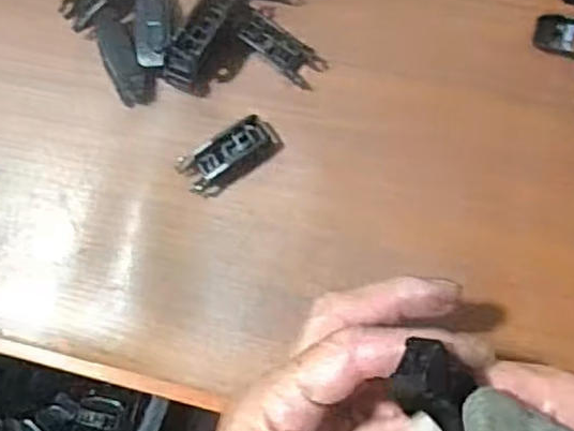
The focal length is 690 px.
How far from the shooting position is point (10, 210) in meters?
0.35

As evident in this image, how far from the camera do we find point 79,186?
35.4 cm

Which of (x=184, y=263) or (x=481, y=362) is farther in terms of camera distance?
(x=184, y=263)

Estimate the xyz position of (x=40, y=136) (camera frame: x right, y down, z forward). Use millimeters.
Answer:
(-132, -42, 359)

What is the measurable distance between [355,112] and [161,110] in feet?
0.33

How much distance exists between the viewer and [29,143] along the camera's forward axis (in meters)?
0.36

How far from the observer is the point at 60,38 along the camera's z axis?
0.36 meters

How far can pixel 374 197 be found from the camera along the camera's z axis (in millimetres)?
350

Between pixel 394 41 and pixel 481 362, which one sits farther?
pixel 394 41

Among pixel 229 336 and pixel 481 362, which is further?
pixel 229 336

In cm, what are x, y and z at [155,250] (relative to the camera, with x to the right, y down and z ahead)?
(-6.7, 1.8, 34.9)

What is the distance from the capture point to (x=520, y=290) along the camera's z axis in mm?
346

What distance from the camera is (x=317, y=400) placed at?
0.743 feet

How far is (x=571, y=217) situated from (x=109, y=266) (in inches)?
9.05

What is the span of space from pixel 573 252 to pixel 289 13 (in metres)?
0.18

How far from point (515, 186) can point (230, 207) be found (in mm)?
142

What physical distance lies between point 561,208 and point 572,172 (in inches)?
0.74

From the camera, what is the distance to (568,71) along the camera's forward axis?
0.35 m

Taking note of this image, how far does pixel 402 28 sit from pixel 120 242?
182mm

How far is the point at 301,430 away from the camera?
22.8cm

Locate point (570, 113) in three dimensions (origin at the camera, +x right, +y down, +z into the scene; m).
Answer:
(0.139, -0.051, 0.353)
